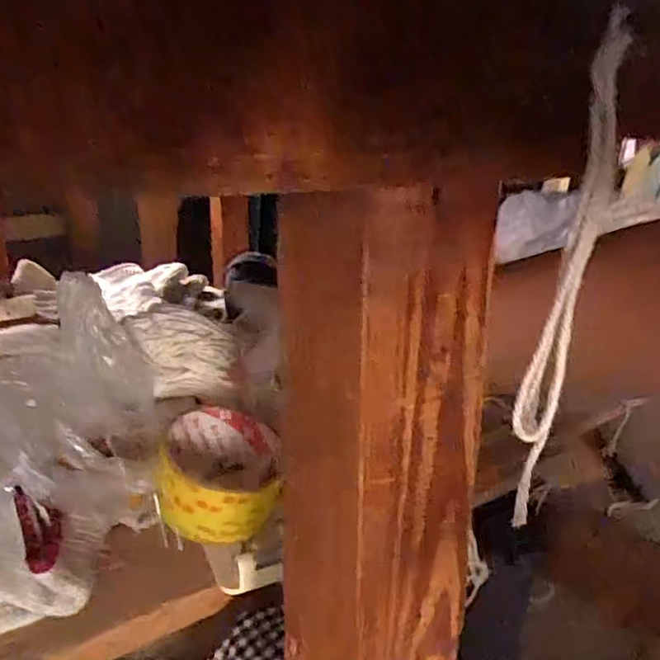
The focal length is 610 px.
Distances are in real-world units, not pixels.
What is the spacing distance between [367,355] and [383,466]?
0.04 meters

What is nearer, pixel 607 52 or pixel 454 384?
pixel 607 52

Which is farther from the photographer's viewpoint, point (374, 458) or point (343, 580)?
point (343, 580)

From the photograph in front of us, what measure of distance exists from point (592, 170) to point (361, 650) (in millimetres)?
171

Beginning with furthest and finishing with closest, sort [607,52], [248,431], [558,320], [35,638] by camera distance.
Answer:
[248,431]
[35,638]
[558,320]
[607,52]

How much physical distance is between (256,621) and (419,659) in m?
0.17

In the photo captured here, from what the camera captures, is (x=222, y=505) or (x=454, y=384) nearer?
(x=454, y=384)

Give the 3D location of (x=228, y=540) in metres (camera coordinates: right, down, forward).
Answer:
(-0.064, 0.131, 0.381)

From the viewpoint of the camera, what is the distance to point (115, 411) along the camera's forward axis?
0.43m

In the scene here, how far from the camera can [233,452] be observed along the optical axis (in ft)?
1.47

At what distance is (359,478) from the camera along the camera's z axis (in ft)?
0.64

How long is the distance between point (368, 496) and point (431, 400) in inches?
1.44

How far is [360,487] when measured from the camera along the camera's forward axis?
194 millimetres

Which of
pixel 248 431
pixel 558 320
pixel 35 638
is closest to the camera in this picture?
pixel 558 320

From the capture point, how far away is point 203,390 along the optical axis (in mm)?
482

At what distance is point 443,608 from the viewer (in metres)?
0.23

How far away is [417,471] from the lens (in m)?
0.20

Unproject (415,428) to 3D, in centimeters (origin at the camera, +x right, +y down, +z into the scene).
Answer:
(2.8, 3.2, 19.8)

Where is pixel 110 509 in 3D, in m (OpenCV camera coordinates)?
(-0.152, 0.124, 0.424)

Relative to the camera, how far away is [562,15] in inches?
6.78

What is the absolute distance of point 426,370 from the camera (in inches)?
7.64

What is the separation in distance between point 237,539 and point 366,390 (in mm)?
239
